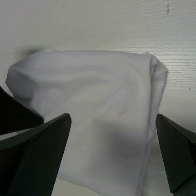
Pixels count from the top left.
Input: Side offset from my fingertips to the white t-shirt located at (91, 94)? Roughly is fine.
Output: 4 centimetres to the left
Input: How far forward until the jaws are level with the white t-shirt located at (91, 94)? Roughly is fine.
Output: about 9 centimetres
